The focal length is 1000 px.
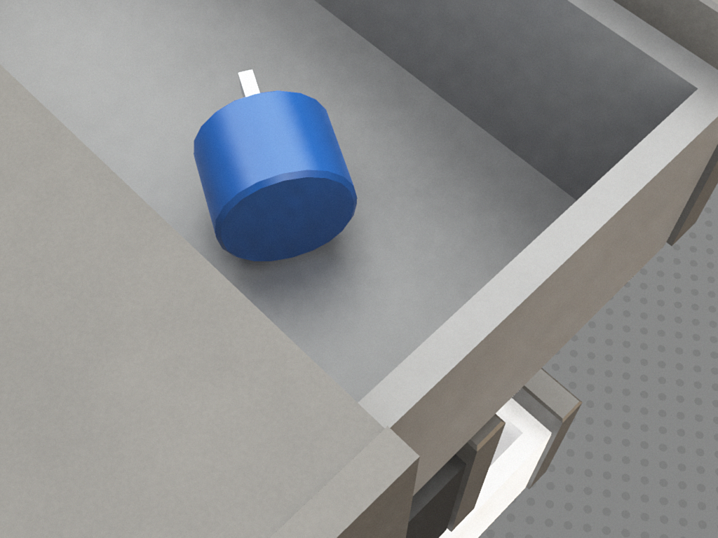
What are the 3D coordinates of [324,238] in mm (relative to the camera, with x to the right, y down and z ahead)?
(-10, -9, 284)

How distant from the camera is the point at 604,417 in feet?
2.25

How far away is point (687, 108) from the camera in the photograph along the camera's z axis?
230mm

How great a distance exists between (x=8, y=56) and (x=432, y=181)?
14.5 cm

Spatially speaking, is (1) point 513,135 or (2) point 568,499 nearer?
(1) point 513,135

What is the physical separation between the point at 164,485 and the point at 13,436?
27 mm

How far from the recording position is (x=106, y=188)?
0.19 meters

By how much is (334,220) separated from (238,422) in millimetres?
119

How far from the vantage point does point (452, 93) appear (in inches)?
12.30

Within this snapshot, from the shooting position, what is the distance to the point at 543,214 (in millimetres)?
297

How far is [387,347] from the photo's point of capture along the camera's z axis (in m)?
0.28

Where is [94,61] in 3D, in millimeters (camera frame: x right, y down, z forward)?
(-86, -67, 325)

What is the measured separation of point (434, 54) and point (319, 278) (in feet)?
0.26

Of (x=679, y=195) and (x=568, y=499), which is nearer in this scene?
(x=679, y=195)

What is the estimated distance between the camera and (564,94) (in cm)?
27.1

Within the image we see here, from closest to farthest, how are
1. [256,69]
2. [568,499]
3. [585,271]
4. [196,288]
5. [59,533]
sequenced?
[59,533], [196,288], [585,271], [256,69], [568,499]

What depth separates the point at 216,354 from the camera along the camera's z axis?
0.17 m

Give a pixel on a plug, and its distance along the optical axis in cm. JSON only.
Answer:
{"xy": [273, 174], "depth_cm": 25.4}
